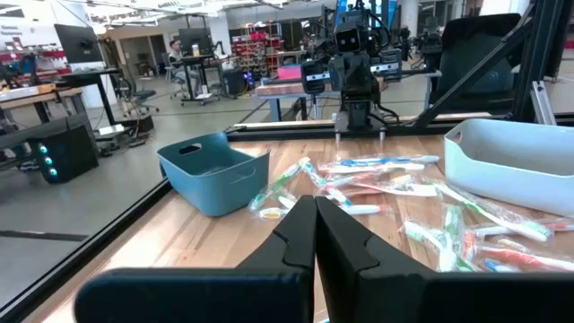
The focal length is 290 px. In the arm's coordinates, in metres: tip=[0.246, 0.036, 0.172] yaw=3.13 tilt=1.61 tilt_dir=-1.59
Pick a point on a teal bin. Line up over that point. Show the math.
Teal bin: at (216, 175)
Spot straight below the gripper: below the picture
Offset right in the picture ≈ -0.122 m
Offset up in the picture ≈ 0.299 m
Picture right, in the arm's axes = (cos(yaw), sin(yaw)) = (cos(3.13), sin(3.13)) = (-1.000, 0.012)
Picture up, in the arm's axes = (-sin(yaw), cos(yaw)) = (-0.012, -1.000)
Move = offset right × picture right + offset up × picture up = -0.122 × (-1.000, 0.012) + 0.299 × (-0.012, -1.000) = (0.118, -0.300) m
Goal = tip + move = (0.246, 0.036) + (0.118, -0.300) = (0.364, -0.264) m
Distance to move = √(0.118² + (-0.300)²) = 0.322 m
Already lined up (within 0.02 m)? 0.322 ≥ 0.02, so no
